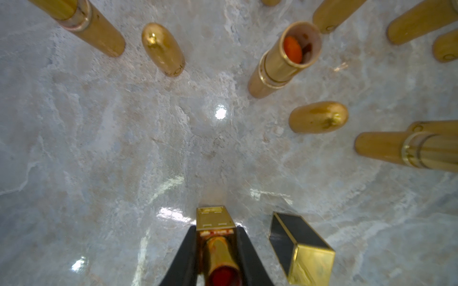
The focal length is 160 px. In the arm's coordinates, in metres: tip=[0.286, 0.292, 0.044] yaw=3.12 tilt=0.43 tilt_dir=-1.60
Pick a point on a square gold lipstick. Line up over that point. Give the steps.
Square gold lipstick: pixel (215, 247)
Going straight down, the gripper lands at: (220, 234)
Error right in the image ≈ -0.002 m
Error up in the image ≈ 0.008 m (measured parallel to the ground, though from here the point appears below the landing spot)
Image right, in the arm's axes = (cos(yaw), sin(yaw)) = (cos(3.12), sin(3.12)) = (-1.000, 0.022)
Image up, in the arm's axes = (-sin(yaw), cos(yaw)) = (-0.022, -1.000)
Move = error right · image right + error up · image up = -0.002 · (-1.000, 0.022) + 0.008 · (-0.022, -1.000) = (0.002, -0.008) m
Target = tip + move = (0.286, 0.292) + (0.002, -0.008) = (0.288, 0.284) m
Length of the move = √(0.002² + (-0.008)²) = 0.008 m
Lined up to begin with (within 0.02 m)? 0.008 < 0.02, so yes
